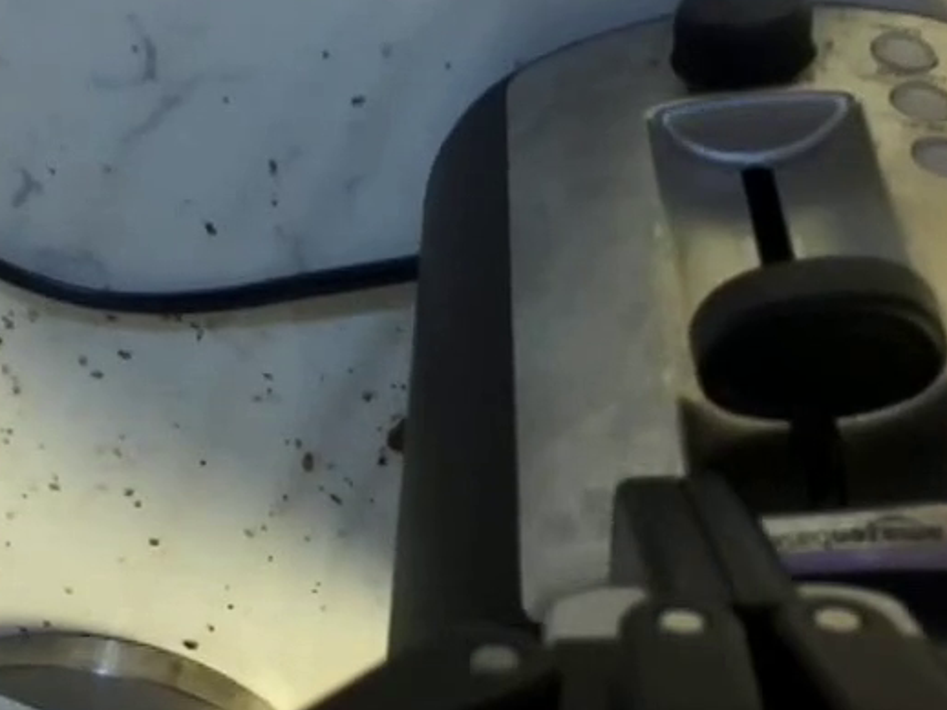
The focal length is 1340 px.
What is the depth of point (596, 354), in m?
0.223
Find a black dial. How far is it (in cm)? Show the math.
Location: (743, 32)
Endpoints: (673, 35), (810, 28)
Apparent size = sqrt((810 - 673)^2 + (35 - 28)^2) = 137 px
Real size ≈ 2.7 cm
Distance = focal length * real size / apparent size = 1340 * 2.7 / 137 = 26.4 cm
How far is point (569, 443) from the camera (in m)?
0.210
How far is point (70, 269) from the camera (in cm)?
37.2
